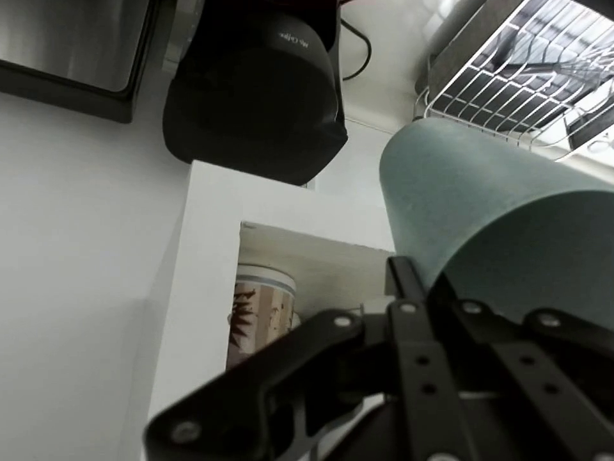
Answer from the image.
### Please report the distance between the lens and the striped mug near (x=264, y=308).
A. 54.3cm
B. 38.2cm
B

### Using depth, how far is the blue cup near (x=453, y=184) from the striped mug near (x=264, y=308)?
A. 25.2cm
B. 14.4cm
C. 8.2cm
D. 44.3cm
A

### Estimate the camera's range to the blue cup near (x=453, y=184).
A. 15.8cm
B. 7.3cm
A

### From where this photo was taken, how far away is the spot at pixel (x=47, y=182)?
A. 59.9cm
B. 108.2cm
A

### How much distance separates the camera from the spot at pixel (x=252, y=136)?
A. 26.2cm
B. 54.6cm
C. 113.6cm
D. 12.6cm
B

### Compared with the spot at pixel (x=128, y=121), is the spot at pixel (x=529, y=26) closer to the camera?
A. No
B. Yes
A

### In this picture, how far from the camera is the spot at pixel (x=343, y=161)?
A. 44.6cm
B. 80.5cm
B

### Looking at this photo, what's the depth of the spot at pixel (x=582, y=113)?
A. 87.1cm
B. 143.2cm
A

